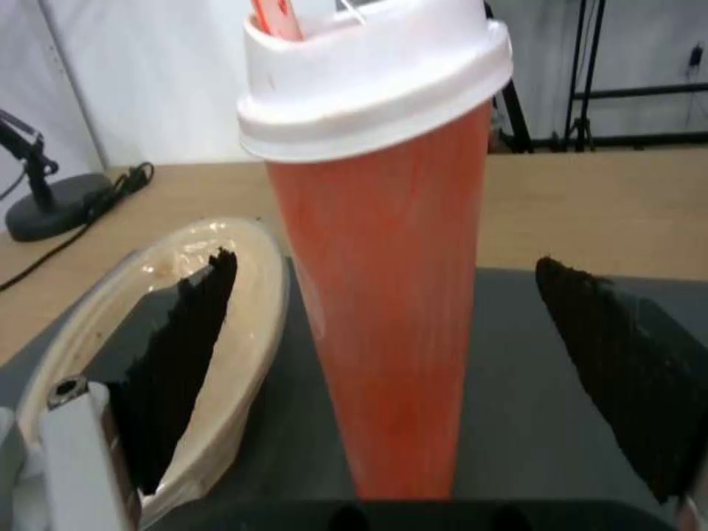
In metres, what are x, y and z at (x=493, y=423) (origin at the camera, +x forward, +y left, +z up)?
(0.241, -0.094, -0.080)

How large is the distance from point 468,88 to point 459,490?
0.603 feet

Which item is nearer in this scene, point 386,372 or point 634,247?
point 386,372

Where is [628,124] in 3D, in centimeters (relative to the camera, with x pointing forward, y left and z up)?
(239.3, -185.3, 72.3)

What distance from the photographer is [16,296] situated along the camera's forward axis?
418 millimetres

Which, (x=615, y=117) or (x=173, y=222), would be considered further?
(x=615, y=117)

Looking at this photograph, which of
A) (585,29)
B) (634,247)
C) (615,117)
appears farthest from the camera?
(615,117)

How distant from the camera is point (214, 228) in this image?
1.045 ft

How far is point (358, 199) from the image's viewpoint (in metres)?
0.10

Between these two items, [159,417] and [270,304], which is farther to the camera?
[270,304]

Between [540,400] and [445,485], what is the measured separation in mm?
107

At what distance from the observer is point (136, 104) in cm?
67.0

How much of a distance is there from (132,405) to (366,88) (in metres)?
0.08

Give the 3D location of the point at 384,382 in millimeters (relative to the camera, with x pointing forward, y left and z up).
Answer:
(133, -11, -32)

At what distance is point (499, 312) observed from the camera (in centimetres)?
31.2

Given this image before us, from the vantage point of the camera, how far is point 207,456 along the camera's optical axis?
0.17 metres

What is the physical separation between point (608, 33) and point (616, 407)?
294.1 cm

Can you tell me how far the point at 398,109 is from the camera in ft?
0.30

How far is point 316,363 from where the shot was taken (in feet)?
0.97

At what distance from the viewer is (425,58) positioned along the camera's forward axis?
3.71 inches

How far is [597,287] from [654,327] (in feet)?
0.05

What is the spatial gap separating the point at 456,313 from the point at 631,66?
300.3 cm

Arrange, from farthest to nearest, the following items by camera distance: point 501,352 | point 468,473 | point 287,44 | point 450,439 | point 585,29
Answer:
point 585,29 > point 501,352 > point 468,473 > point 450,439 > point 287,44
